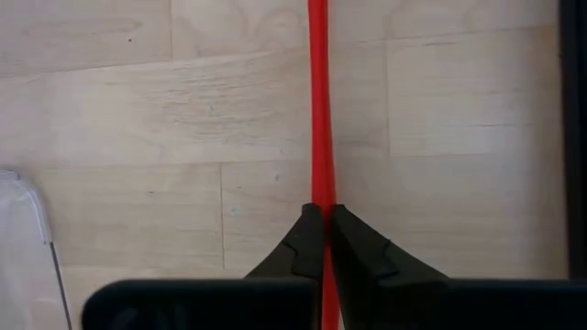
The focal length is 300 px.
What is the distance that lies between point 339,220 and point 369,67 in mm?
45

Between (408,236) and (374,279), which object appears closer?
(374,279)

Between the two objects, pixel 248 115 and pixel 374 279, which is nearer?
pixel 374 279

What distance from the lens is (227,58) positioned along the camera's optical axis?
0.271ft

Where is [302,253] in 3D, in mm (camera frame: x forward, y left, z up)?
(68, -2, -20)

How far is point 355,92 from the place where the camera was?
0.08 meters

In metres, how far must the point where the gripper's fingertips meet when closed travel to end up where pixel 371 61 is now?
0.06

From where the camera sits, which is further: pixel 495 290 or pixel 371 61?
pixel 371 61

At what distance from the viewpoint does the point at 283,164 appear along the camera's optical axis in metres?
0.08

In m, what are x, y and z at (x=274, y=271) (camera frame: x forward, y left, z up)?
(0.061, 0.004, -0.022)

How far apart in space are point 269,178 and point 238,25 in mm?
45

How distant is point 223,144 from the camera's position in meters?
0.08

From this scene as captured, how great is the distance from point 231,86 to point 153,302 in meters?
0.06

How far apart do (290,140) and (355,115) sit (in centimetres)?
1.9

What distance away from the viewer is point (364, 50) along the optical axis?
82mm

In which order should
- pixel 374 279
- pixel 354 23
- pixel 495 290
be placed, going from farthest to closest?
pixel 354 23
pixel 374 279
pixel 495 290

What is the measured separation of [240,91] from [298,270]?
5.0 centimetres

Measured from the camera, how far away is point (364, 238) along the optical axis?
7.6 centimetres

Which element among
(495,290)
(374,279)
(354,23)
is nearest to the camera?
(495,290)

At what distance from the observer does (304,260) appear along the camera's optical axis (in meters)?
0.07

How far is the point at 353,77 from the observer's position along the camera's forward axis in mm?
82

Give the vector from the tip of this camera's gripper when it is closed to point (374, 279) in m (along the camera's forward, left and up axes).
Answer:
(-0.051, -0.005, -0.004)

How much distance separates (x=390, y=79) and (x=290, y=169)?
0.123ft

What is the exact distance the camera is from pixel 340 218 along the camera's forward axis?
0.09 m

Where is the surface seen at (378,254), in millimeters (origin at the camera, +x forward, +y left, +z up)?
(68, -19, -20)

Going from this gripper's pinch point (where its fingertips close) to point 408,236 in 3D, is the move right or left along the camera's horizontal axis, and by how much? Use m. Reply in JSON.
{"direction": "right", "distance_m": 0.024}
